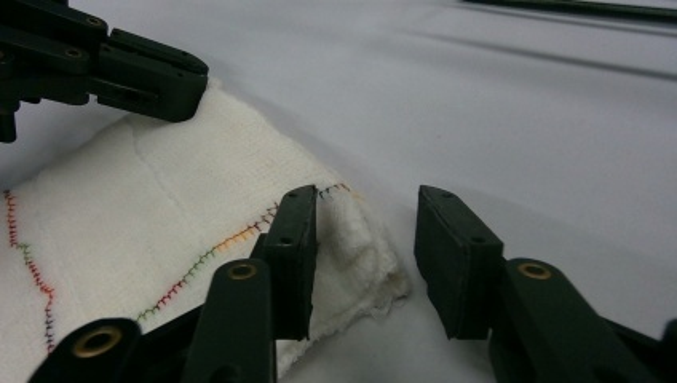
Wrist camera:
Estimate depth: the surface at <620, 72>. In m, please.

It's about 0.120 m away.

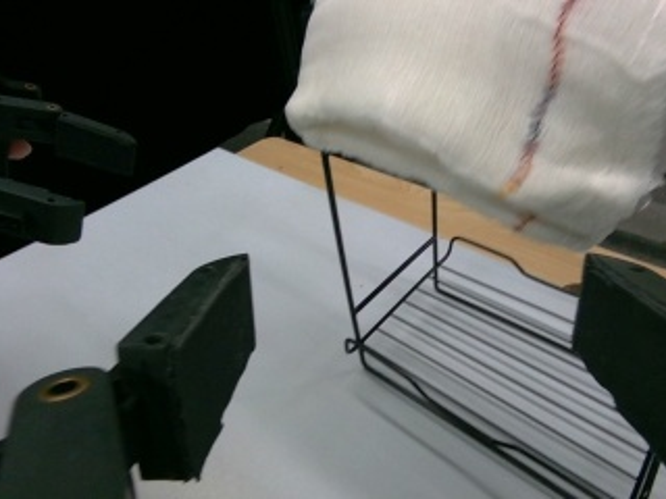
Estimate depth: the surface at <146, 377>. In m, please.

It's about 0.068 m away.

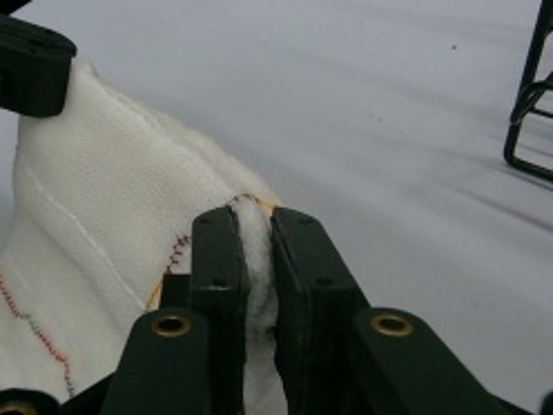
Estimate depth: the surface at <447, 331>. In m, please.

It's about 0.191 m away.

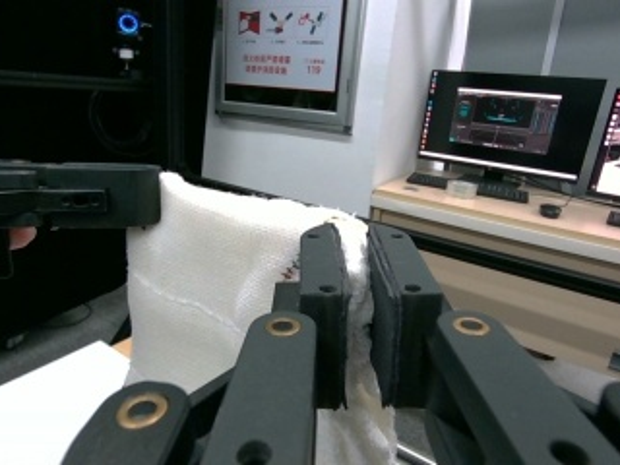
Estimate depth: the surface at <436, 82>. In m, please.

It's about 1.678 m away.

